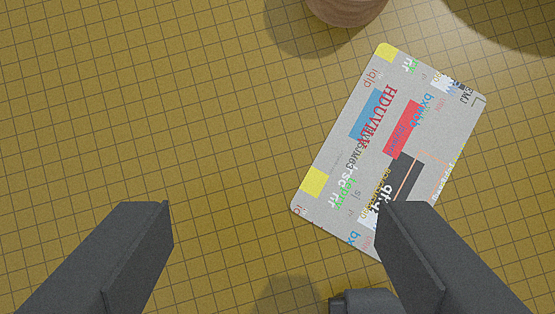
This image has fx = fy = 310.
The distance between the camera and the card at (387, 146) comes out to 0.134 m.
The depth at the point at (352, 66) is 0.138 m.
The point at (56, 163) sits 0.134 m from the camera.
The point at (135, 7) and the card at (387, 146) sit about 0.129 m from each other.
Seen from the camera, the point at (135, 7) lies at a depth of 0.140 m.
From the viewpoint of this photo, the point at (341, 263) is 0.131 m away.
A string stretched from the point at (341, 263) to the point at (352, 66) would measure 0.086 m.
